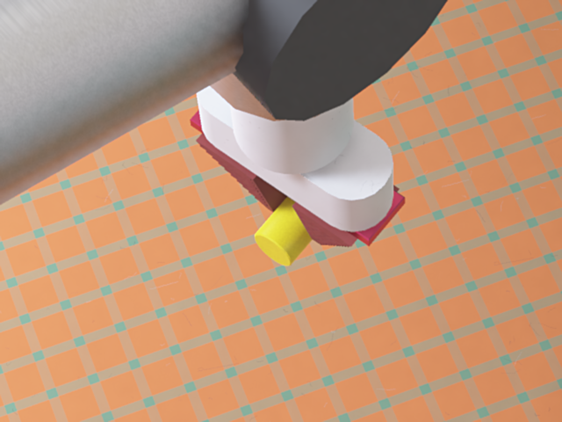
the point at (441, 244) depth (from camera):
1123 mm
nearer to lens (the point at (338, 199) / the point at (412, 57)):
The point at (338, 199)
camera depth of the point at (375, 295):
1110 mm
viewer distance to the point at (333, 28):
713 mm
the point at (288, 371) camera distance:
1093 mm
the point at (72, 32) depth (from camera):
671 mm
